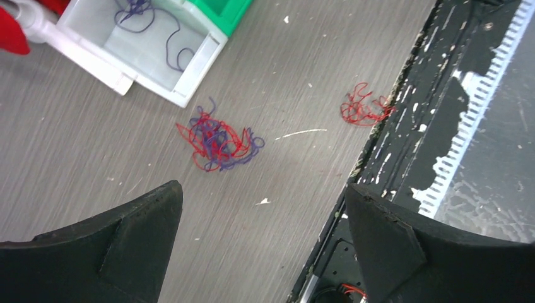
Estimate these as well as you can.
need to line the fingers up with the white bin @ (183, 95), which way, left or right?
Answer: left
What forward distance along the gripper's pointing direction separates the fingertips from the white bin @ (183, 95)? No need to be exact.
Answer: 23 cm
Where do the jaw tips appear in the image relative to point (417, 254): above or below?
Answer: above
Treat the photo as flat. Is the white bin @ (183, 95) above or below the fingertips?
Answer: above
